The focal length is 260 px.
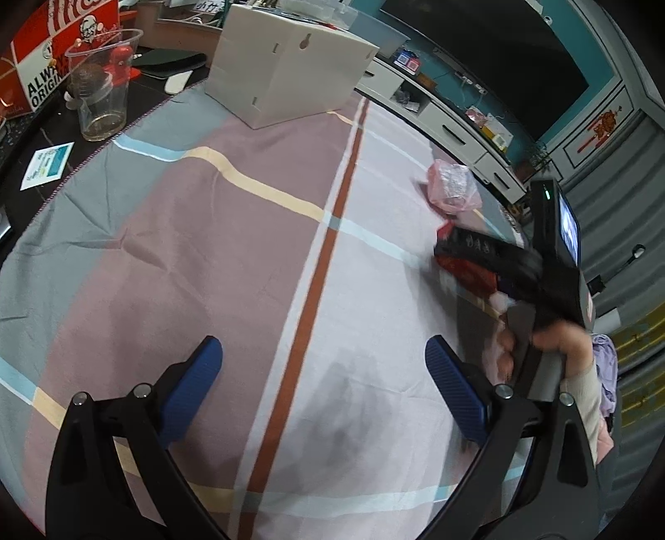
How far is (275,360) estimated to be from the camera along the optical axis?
0.136 meters

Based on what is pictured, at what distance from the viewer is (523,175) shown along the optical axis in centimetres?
170.6

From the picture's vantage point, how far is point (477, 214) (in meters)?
0.389

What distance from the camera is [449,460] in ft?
0.494

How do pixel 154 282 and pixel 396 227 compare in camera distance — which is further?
pixel 396 227

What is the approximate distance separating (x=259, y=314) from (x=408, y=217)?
198mm

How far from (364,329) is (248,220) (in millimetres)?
110

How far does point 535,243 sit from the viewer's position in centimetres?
14.8

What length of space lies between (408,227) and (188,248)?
8.28 inches

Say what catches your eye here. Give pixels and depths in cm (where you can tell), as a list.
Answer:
- red KFC box (46, 54)
- white cardboard box (286, 62): 16.7 cm
- cloth (207, 249): 14.5 cm
- clear plastic cup (99, 87)

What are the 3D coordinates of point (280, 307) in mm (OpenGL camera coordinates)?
(-26, -24, -153)

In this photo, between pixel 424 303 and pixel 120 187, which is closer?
pixel 120 187

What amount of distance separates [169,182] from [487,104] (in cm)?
230.8

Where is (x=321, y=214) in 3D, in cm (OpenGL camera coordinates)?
(-0.2, 4.4, -20.7)

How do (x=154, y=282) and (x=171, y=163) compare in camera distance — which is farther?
(x=171, y=163)

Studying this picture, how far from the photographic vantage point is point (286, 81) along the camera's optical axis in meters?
0.192

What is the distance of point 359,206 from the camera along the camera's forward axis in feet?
0.771

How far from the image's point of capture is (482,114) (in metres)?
1.523
